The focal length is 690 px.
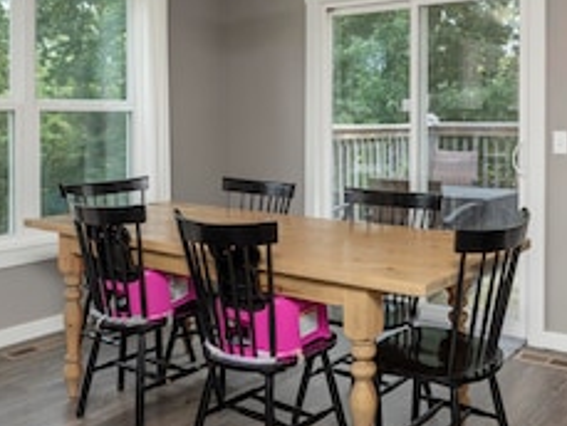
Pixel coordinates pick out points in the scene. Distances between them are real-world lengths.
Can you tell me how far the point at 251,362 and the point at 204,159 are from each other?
2842 millimetres

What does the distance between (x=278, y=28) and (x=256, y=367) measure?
3.02 meters

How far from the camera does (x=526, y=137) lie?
366 centimetres

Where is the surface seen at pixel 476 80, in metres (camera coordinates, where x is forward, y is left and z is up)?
(3.90, -1.15, 0.79)

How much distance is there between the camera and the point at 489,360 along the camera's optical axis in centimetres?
228

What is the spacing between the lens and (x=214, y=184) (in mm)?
5184

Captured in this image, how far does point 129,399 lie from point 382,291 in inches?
65.3

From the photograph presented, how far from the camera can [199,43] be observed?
4.99 metres

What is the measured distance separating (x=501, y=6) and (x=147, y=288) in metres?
2.44

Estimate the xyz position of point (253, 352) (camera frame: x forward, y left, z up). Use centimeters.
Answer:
(245, 8, -46)

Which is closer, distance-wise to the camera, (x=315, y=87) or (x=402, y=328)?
(x=402, y=328)

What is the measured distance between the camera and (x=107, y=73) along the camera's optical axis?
4549 millimetres

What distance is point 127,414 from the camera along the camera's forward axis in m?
3.22

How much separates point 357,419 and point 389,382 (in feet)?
3.83

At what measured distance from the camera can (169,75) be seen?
4.77 m

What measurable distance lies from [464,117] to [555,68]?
2.18 feet

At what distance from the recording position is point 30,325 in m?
4.28

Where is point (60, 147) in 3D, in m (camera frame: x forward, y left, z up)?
(4.34, 1.29, 0.42)

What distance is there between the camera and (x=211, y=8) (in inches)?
199
